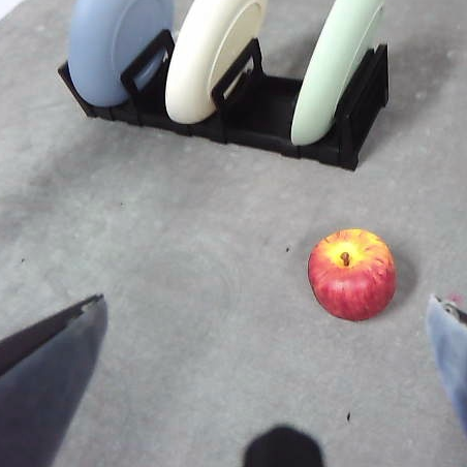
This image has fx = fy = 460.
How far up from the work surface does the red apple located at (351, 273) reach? 63 mm.
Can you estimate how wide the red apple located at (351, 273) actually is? 68 mm.
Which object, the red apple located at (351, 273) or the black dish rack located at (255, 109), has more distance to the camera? The black dish rack.
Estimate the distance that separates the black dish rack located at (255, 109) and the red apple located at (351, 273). 305 mm.
